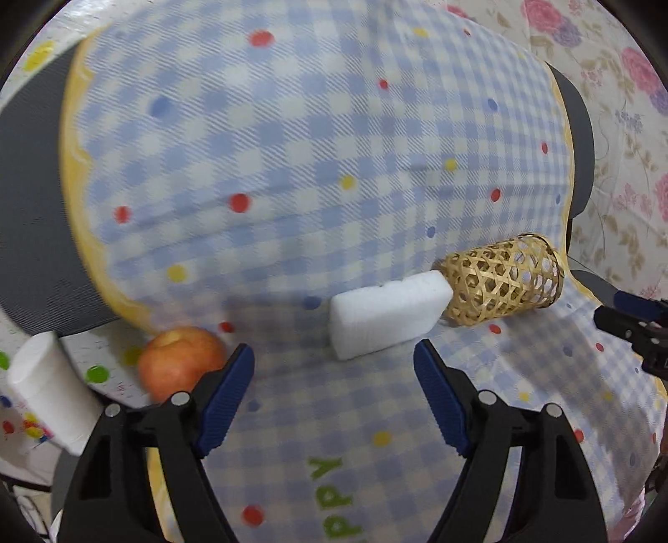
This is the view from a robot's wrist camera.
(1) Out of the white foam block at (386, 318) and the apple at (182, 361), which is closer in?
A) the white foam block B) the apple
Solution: B
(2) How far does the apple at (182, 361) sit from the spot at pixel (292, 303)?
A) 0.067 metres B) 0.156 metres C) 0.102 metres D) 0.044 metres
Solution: C
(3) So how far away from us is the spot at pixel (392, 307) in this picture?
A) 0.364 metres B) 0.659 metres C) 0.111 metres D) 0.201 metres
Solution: D
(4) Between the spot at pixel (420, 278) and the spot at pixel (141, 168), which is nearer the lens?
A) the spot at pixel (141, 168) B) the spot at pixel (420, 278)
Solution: A
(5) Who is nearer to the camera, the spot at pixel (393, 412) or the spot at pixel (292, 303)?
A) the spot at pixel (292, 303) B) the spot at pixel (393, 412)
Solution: B
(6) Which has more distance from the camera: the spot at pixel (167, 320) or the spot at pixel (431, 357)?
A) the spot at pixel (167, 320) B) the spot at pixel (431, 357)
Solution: A
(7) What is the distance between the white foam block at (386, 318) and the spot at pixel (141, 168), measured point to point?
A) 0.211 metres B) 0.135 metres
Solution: A
